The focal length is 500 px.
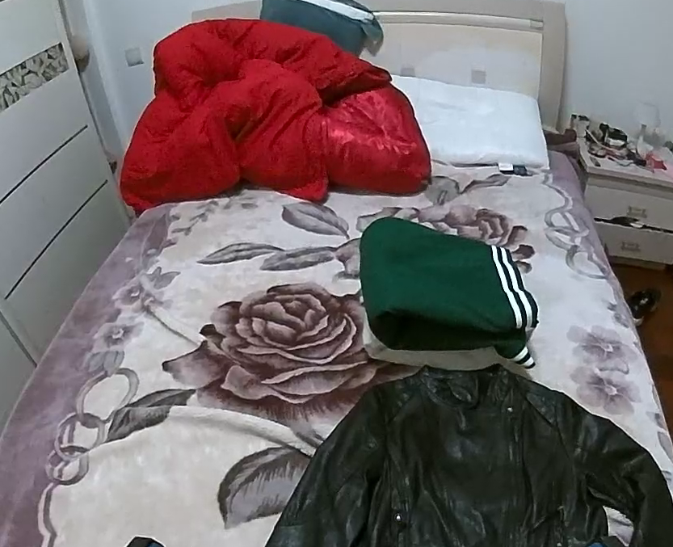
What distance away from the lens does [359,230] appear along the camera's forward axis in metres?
1.29

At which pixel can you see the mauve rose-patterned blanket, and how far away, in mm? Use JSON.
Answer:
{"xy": [129, 412], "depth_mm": 881}

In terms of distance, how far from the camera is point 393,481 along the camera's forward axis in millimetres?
699

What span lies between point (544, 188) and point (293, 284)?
81.8cm

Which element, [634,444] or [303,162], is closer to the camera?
[634,444]

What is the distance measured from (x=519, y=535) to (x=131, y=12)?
7.361 ft

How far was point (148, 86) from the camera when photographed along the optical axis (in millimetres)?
2008

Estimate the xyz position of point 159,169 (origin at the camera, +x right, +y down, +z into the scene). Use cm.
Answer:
(-55.3, -34.9, 148.1)

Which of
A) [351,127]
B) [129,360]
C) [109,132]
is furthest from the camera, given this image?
[109,132]

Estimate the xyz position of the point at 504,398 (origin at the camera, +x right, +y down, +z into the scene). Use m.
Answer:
(0.296, 0.213, 0.815)

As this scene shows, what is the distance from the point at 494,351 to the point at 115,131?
2017 mm

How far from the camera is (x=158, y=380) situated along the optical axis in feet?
3.08

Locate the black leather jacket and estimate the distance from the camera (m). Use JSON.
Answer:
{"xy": [452, 517], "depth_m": 0.637}

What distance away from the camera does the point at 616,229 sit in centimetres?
161.3

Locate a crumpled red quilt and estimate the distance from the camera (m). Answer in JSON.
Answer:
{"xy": [267, 121], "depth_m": 1.367}

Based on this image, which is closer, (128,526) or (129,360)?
(128,526)

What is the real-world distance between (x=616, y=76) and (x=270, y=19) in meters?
1.27

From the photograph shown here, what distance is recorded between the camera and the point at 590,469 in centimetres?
67.0

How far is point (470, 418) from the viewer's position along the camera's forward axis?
790 mm

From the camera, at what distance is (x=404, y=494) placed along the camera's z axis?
0.68 meters
